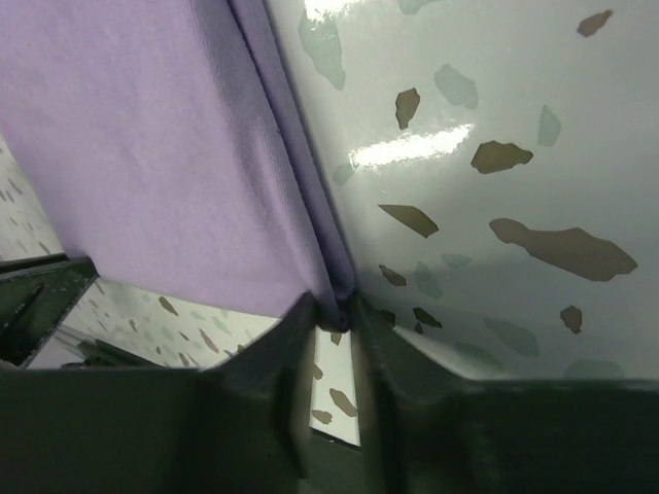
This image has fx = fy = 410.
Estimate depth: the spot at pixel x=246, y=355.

approx. 8.7 centimetres

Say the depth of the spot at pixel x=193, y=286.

approx. 19.1 centimetres

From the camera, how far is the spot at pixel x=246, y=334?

approx. 22.6 centimetres

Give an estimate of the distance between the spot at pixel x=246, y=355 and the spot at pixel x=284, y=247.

approx. 5.4 centimetres

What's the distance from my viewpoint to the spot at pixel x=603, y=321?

approx. 9.8 centimetres

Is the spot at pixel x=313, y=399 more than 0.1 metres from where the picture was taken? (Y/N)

Y

